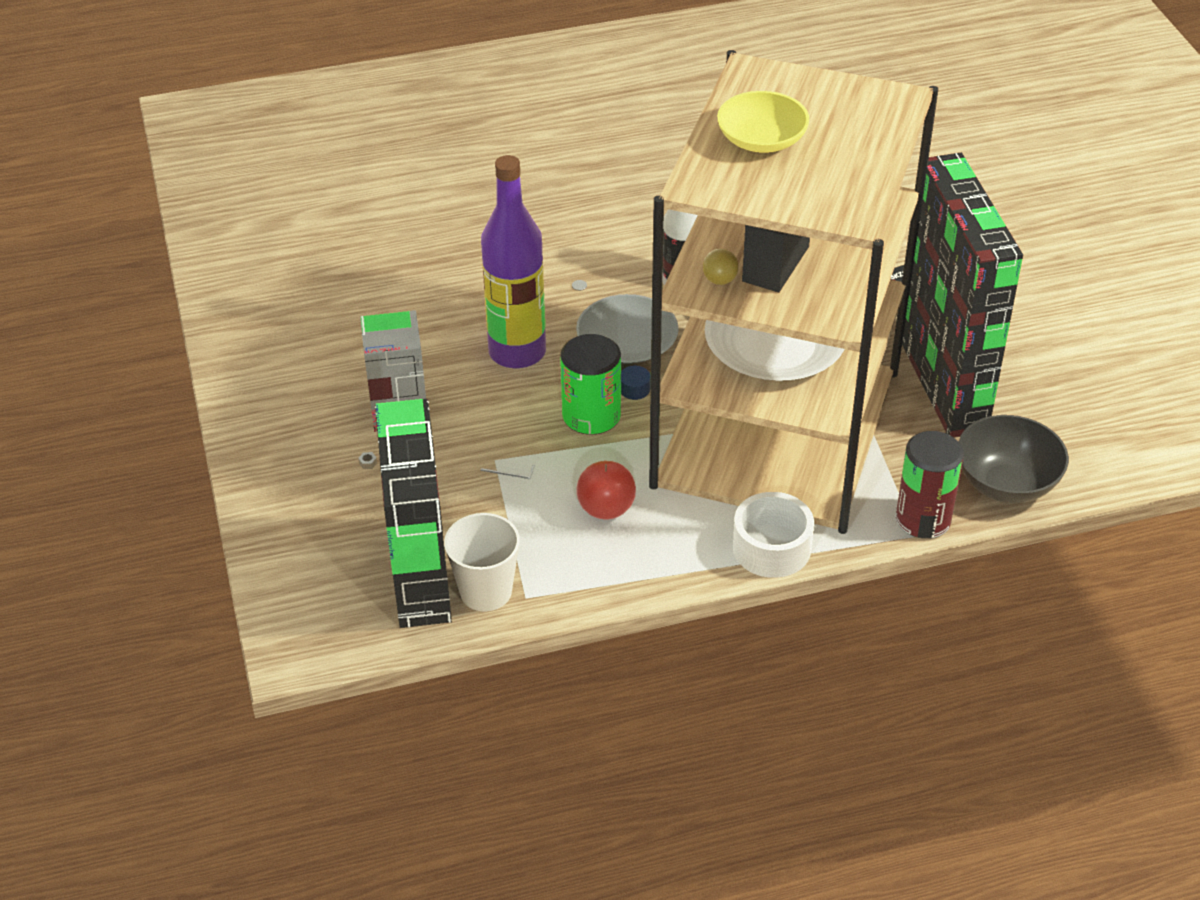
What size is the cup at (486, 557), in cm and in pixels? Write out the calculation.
Actual size ≈ 10.9 cm
Opposite edges: (473, 514), (501, 605)
Apparent size = √((501 - 473)² + (605 - 514)²) = 95 px
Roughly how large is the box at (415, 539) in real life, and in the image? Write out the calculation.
Actual size ≈ 25.6 cm
Opposite edges: (400, 401), (425, 624)
Apparent size = √((425 - 400)² + (624 - 401)²) = 224 px
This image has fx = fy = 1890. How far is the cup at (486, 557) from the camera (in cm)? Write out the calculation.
Depth = focal length · actual size / apparent size = 1890 · 10.9 / 95 = 216.9 cm
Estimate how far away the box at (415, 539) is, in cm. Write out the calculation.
Depth = focal length · actual size / apparent size = 1890 · 25.6 / 224 = 216.0 cm
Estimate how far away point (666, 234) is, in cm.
250.0
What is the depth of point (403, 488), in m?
2.024
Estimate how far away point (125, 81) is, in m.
4.532
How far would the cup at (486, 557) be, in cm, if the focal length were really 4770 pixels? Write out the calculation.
Depth = focal length · actual size / apparent size = 4770 · 10.9 / 95 = 547.3 cm
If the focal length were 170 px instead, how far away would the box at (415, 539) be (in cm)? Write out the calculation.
Depth = focal length · actual size / apparent size = 170 · 25.6 / 224 = 19.4 cm
